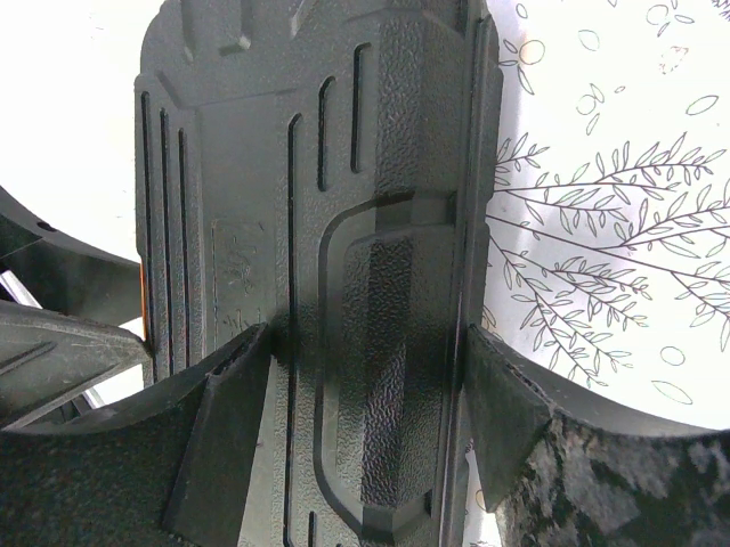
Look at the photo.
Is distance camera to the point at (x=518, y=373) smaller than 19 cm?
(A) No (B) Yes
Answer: B
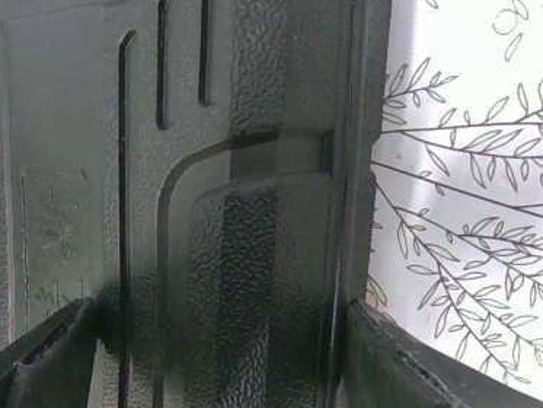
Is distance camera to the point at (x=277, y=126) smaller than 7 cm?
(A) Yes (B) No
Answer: B
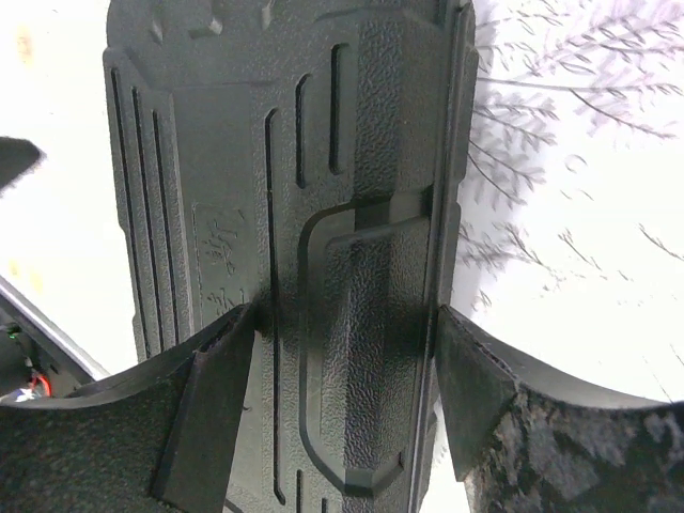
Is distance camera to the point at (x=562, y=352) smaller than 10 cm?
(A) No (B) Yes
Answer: A
